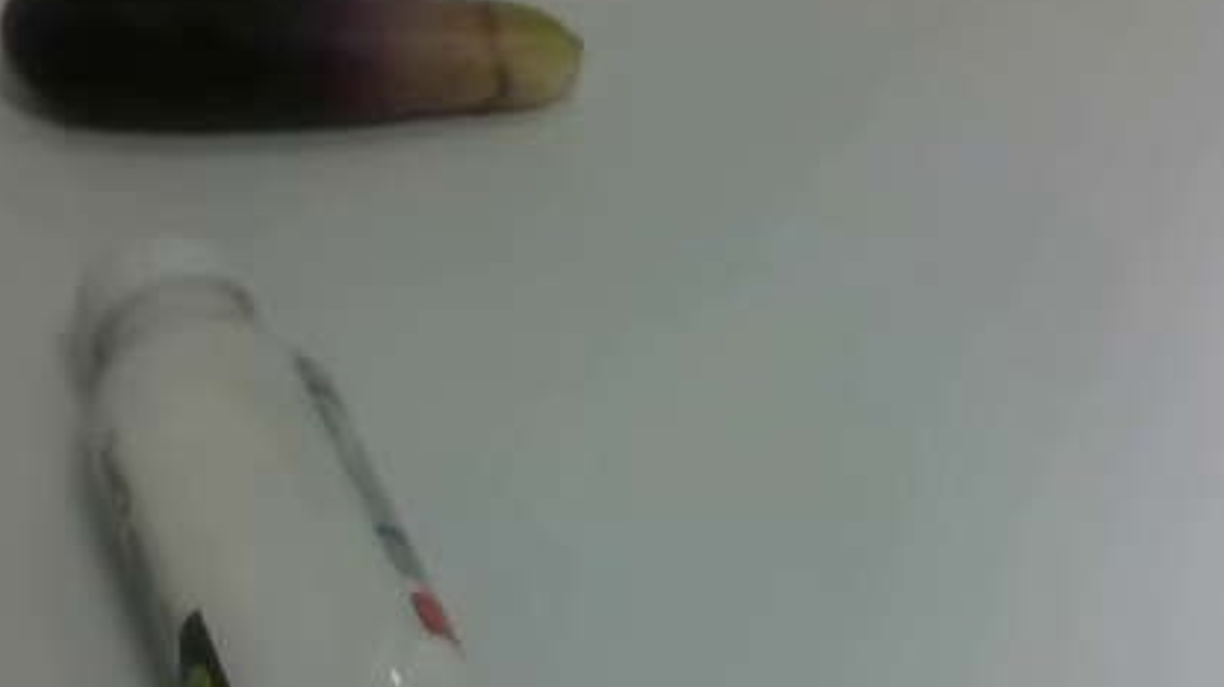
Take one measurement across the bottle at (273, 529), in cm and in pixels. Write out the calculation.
Real size ≈ 5.7 cm
Edges: (136, 586), (382, 486)
Apparent size = √((382 − 136)² + (586 − 486)²) = 266 px
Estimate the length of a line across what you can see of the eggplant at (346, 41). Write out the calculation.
Real size ≈ 15.5 cm
Edges: (1, 41), (579, 41)
Apparent size = 579 − 1 = 578 px
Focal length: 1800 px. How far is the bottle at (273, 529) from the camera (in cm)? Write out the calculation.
Distance from the camera = focal length × real size ÷ apparent size = 1800 × 5.7 ÷ 266 = 38.6 cm
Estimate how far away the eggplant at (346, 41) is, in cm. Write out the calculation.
Distance from the camera = focal length × real size ÷ apparent size = 1800 × 15.5 ÷ 578 = 48.3 cm
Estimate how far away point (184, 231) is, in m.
0.487
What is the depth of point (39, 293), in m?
0.474
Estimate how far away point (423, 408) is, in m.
0.456
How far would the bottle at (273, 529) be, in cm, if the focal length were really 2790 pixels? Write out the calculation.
Distance from the camera = focal length × real size ÷ apparent size = 2790 × 5.7 ÷ 266 = 59.8 cm
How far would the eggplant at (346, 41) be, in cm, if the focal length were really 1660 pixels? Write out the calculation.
Distance from the camera = focal length × real size ÷ apparent size = 1660 × 15.5 ÷ 578 = 44.5 cm
